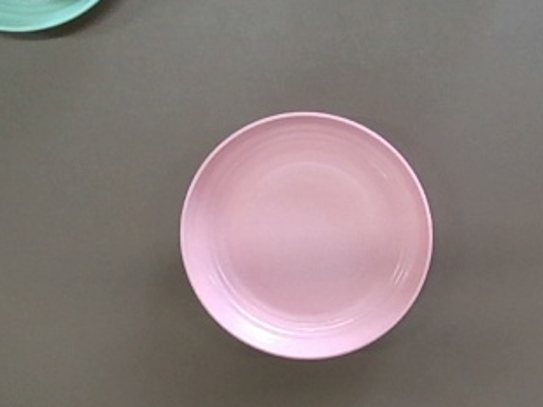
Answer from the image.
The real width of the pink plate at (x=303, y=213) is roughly 0.196 m.
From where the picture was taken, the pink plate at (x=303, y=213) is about 0.550 m away.
